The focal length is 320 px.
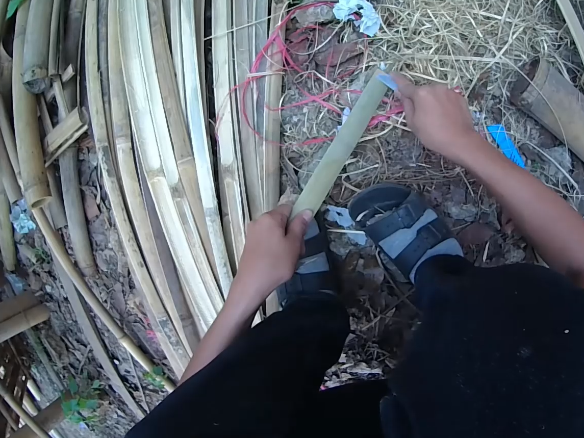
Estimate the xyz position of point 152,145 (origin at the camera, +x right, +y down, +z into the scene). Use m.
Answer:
(-0.243, -0.119, 0.491)

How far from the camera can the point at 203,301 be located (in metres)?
0.56

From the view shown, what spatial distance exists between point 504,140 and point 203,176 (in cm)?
49.5

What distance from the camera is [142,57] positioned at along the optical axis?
44.8 cm

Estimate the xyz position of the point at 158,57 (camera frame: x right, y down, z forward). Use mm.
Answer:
(-237, -266, 450)

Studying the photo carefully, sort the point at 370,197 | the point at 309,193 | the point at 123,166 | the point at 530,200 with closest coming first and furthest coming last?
the point at 530,200, the point at 309,193, the point at 370,197, the point at 123,166

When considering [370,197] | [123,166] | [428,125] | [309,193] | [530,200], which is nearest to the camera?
[530,200]

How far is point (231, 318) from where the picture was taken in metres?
0.34

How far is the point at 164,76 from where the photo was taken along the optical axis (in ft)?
1.52

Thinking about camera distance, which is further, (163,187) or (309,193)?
(163,187)

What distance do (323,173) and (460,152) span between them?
0.18 metres

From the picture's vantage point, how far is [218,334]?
0.34 m

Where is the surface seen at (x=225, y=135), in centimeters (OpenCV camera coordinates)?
(-11.1, -13.4, 49.3)

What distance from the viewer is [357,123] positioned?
41.1 centimetres

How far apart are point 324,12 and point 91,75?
0.45 meters

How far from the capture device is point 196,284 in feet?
1.81

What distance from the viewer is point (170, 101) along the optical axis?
1.551 feet

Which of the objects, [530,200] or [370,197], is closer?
[530,200]

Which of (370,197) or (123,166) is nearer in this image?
(370,197)

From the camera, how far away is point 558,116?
30.9 cm

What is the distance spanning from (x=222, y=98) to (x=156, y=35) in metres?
0.18

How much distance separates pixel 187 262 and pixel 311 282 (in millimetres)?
226

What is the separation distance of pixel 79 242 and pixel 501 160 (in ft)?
2.91
